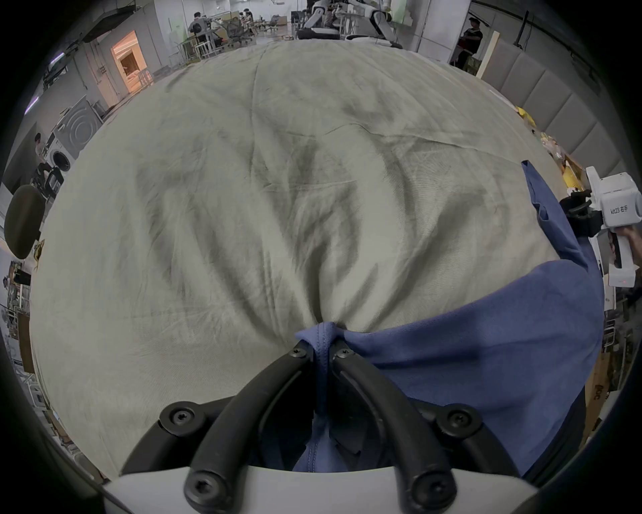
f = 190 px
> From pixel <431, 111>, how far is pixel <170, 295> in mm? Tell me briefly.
The distance from pixel <431, 111> to pixel <170, 295> is 321 mm.
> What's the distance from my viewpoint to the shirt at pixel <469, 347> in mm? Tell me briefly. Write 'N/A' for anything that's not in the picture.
The shirt at pixel <469, 347> appears at a camera distance of 95 mm.
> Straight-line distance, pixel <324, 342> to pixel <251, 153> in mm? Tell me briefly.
The distance of pixel <324, 342> from pixel <251, 153> is about 134 mm.
